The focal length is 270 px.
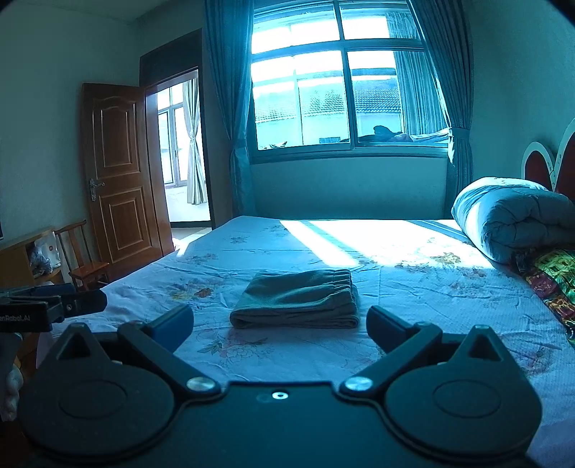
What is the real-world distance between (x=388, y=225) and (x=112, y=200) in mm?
2305

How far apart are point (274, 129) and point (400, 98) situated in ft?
4.107

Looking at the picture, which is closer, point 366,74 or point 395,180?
point 395,180

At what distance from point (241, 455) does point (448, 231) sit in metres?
1.420

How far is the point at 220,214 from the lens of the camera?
2346mm

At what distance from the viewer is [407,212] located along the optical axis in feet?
6.125

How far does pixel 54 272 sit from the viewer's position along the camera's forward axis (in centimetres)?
144.6

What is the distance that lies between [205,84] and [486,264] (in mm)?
2388

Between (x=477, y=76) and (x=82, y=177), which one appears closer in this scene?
(x=477, y=76)

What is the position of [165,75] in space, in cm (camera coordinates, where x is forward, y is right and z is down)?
(214.7, -118.3, -173.1)

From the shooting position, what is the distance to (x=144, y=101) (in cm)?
229.0

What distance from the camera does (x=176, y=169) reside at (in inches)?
165.29

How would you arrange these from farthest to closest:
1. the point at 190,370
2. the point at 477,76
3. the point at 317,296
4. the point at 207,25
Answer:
the point at 207,25 > the point at 477,76 > the point at 317,296 > the point at 190,370

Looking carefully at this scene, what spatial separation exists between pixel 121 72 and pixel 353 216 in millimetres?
2715

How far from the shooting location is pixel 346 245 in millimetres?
1117

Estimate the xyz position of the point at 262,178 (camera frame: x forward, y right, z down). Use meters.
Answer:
(2.135, -0.154, -0.550)

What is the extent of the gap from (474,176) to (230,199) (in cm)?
196.6

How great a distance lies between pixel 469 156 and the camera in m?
1.525

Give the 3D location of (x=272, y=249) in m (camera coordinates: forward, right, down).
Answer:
(1.157, -0.038, 0.017)

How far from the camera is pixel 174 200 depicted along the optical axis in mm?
4198

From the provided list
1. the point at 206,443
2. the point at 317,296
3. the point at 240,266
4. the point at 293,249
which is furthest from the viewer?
the point at 293,249

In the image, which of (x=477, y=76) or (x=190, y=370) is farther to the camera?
(x=477, y=76)

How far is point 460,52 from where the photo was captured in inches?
50.04
